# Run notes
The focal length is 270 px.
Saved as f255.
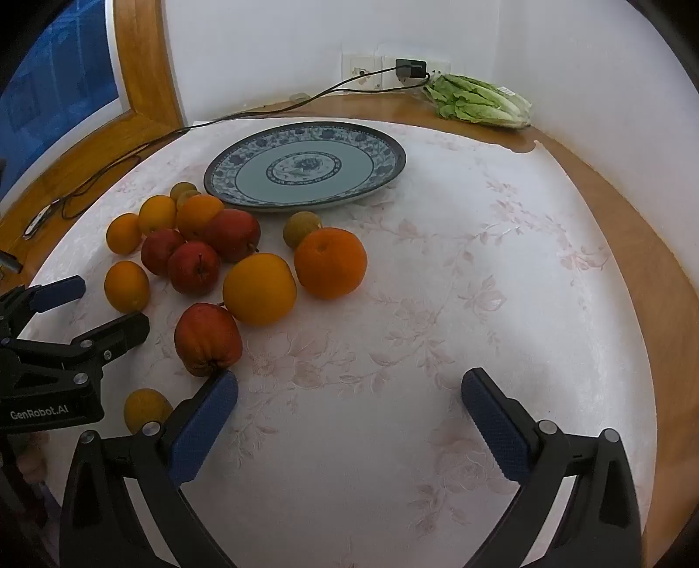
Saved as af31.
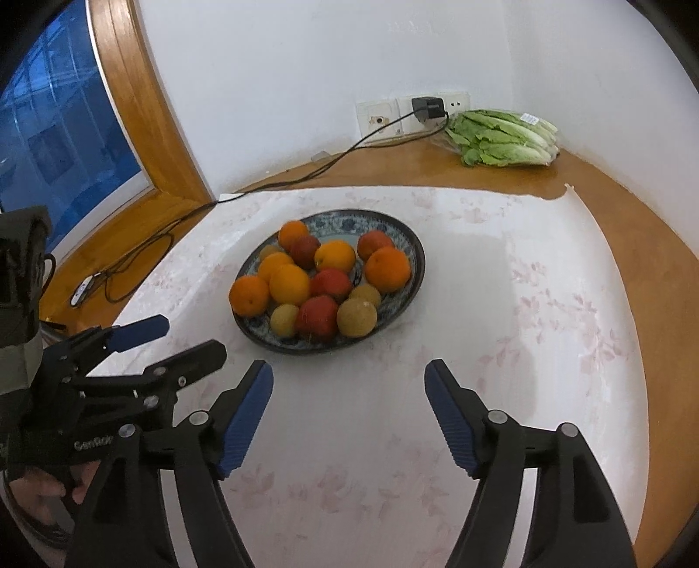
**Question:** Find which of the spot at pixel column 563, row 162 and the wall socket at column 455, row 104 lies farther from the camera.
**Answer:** the wall socket at column 455, row 104

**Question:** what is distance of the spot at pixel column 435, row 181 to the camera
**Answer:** 34.7 centimetres

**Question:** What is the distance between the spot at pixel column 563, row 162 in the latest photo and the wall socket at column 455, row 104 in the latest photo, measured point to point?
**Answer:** 26.7 centimetres

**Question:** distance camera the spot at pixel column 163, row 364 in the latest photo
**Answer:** 11.0 centimetres

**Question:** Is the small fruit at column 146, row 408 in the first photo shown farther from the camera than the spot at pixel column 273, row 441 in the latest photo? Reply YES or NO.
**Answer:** NO

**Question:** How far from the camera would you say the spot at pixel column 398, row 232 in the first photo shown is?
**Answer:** 17.2 centimetres

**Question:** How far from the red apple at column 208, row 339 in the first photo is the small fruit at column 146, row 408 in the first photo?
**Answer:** 4.6 centimetres

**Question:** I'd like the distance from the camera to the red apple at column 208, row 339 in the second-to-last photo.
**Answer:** 9.6 centimetres

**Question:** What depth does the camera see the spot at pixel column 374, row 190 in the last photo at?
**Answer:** 35.8 centimetres

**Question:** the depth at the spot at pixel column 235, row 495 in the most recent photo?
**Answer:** 13.1 centimetres

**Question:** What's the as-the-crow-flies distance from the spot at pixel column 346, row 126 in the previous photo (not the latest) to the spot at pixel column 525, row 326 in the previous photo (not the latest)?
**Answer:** 26.1 centimetres

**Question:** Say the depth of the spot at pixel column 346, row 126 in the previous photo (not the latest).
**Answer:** 25.6 centimetres

